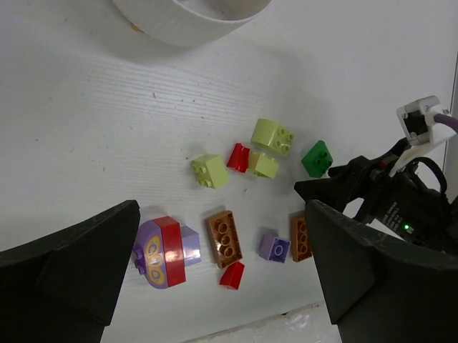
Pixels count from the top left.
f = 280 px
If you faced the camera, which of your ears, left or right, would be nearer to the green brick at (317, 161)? left
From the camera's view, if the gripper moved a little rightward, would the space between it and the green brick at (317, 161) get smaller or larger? smaller
